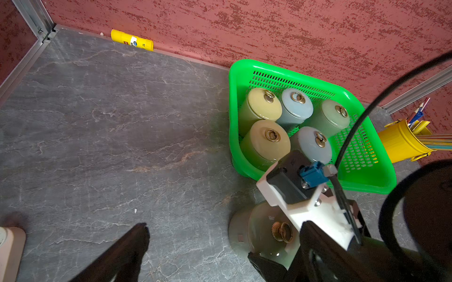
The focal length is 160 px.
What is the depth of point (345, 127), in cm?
37.7
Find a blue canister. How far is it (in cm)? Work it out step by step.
Location: (295, 101)
Edges: (281, 95), (302, 122)
Size in pixels = √((302 - 281)² + (122 - 95)²) = 34 px
True size ≈ 7.4 cm
Depth = focal length · true size / size in pixels = 160 · 7.4 / 34 = 34.8 cm
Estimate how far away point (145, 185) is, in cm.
27.6
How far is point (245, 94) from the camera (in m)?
0.42
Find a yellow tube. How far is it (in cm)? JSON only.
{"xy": [120, 36], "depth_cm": 40.5}
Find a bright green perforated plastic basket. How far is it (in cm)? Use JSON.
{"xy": [366, 168], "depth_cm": 37.7}
